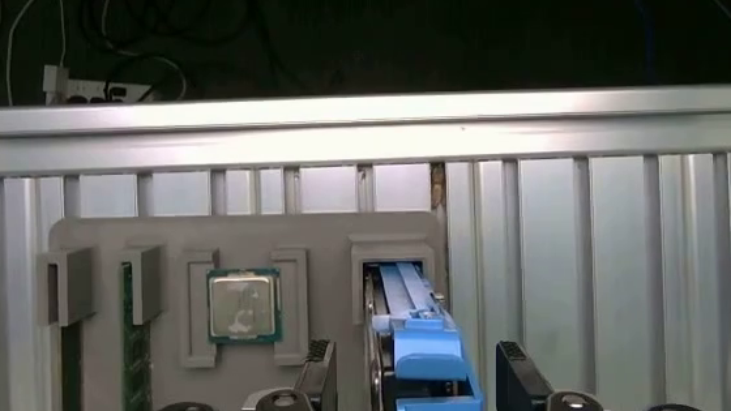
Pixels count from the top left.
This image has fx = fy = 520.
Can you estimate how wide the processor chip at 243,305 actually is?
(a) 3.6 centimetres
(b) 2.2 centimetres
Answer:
(a)
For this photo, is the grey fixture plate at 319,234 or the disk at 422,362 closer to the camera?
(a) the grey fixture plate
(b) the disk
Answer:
(b)
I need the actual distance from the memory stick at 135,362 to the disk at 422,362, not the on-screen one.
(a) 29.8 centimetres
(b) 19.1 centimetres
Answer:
(b)
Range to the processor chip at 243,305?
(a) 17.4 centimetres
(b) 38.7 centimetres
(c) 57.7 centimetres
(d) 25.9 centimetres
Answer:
(d)
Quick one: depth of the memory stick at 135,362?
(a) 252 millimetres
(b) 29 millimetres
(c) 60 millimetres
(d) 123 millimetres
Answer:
(a)
